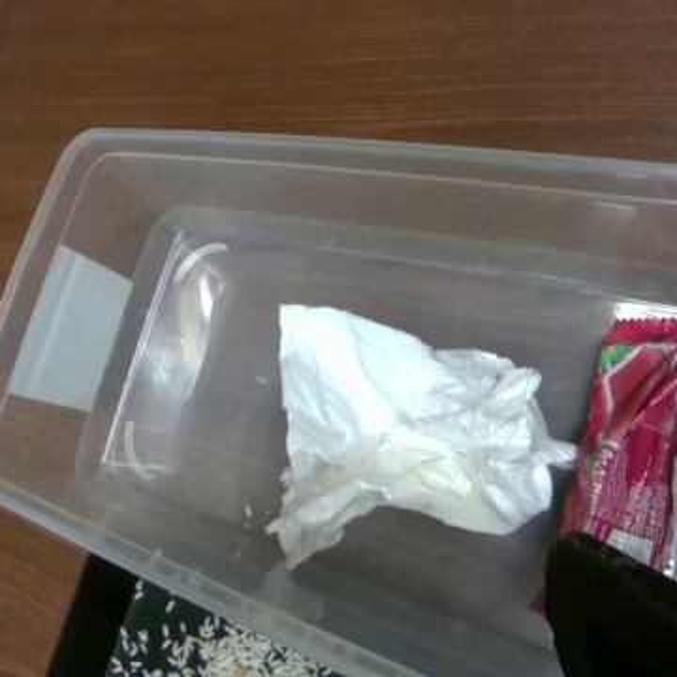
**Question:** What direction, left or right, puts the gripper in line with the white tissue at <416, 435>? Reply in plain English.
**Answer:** I'm going with right.

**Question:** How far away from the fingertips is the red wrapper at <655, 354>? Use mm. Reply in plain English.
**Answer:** My estimate: 232 mm.

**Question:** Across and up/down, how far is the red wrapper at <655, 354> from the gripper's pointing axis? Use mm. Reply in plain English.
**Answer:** In the tool frame, pointing the fingers straight at the red wrapper at <655, 354> calls for a shift of 167 mm to the right and 45 mm down.

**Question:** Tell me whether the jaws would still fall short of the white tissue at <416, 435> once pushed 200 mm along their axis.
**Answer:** no

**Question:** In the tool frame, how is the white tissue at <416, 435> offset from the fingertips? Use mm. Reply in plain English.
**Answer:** Move 71 mm to the right, 85 mm down and 154 mm forward.

